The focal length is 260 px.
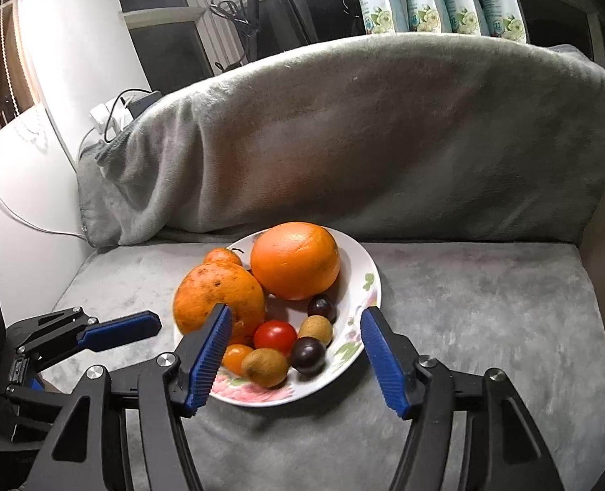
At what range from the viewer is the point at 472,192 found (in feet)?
0.613

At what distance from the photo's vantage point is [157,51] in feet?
2.197

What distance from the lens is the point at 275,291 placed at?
0.659 ft

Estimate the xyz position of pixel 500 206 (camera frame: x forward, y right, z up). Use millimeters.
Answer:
(182, 181, 35)

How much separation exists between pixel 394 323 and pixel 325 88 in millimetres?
192

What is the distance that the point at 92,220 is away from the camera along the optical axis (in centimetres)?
38.9

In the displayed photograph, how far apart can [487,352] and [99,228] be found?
610 mm

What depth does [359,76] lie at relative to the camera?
0.159 m

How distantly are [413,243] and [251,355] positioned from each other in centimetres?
18.6

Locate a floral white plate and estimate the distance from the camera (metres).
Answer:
[369, 285], 0.188 metres

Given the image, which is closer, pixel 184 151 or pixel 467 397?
pixel 467 397

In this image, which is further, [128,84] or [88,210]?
[128,84]

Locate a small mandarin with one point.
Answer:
[221,256]

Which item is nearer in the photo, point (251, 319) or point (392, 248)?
point (251, 319)

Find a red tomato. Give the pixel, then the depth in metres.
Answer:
(275, 335), 0.173 metres

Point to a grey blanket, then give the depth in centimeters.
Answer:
(354,140), 19.5 centimeters

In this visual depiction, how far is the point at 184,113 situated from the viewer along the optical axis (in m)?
0.222

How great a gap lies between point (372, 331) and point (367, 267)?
3.91 inches

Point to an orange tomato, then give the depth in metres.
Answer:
[235,356], 0.164 metres

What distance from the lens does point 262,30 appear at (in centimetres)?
96.4

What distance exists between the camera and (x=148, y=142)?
26.7cm

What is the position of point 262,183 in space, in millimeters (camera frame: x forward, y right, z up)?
(249, -40, 61)
